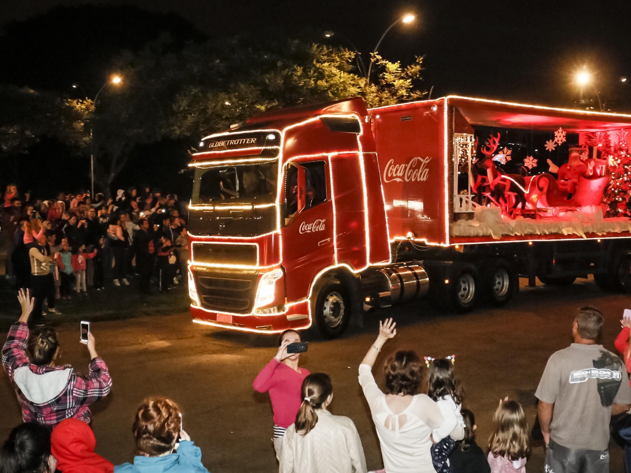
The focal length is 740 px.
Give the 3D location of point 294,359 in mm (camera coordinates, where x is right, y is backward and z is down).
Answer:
(-130, -4740, 777)

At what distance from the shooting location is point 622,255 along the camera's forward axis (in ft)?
53.5

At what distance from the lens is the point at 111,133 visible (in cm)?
3307

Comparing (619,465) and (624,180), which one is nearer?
(619,465)

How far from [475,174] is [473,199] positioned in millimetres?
499

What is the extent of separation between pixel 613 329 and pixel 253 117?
7.05 meters

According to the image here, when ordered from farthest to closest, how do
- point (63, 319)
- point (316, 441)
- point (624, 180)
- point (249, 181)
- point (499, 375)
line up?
point (624, 180) > point (63, 319) > point (249, 181) > point (499, 375) > point (316, 441)

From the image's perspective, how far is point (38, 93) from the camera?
107 ft

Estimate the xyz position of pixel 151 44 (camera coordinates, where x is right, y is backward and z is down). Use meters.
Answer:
(-6.15, -27.84, -7.20)

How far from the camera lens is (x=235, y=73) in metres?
22.2

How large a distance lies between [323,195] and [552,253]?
6108 millimetres

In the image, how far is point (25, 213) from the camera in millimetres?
15987

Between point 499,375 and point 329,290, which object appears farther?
point 329,290

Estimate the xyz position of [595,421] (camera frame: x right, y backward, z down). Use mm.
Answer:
(1653, -4314, 1091)

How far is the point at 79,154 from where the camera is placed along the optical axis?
3687cm

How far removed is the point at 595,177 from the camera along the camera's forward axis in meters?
16.1

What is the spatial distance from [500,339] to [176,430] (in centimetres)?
875

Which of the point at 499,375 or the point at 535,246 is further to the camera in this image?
the point at 535,246

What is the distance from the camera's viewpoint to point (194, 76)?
23540 mm

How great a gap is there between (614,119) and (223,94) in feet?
36.1

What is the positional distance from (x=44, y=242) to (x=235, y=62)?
11.3m

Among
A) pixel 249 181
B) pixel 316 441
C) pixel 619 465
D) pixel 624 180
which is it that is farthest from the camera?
pixel 624 180

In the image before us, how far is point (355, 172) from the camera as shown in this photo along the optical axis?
11.8 metres
